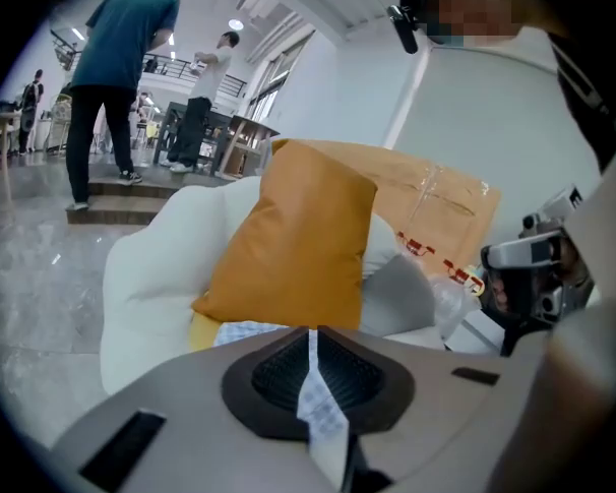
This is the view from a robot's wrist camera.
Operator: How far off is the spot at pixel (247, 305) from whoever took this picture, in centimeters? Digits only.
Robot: 25.9
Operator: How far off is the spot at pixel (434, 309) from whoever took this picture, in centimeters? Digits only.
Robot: 37.9
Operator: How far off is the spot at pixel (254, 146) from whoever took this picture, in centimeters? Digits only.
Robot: 242.6
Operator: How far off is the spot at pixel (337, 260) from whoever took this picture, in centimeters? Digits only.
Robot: 31.6
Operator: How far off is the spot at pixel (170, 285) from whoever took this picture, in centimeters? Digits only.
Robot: 26.1
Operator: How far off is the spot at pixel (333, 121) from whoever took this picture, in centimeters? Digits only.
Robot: 128.2
